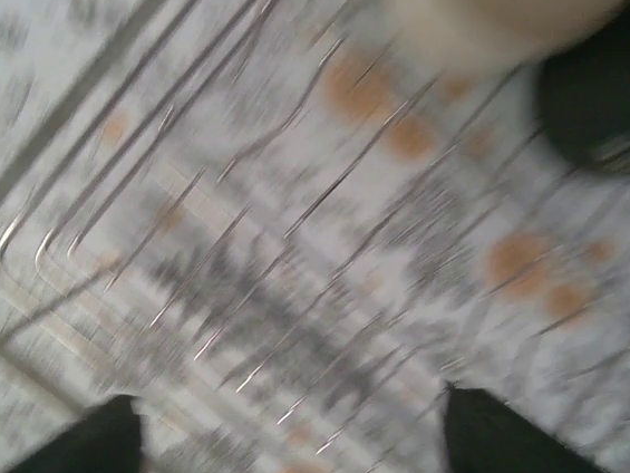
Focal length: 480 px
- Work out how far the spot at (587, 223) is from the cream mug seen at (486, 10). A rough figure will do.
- approx 17 centimeters
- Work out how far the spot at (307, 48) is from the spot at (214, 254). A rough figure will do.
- approx 13 centimeters
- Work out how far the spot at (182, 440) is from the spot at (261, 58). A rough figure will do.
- approx 23 centimeters
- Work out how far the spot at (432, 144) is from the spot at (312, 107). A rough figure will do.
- approx 7 centimeters
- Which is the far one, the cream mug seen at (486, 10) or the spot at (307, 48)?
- The spot at (307, 48), it's more distant.
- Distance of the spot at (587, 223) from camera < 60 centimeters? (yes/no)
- yes
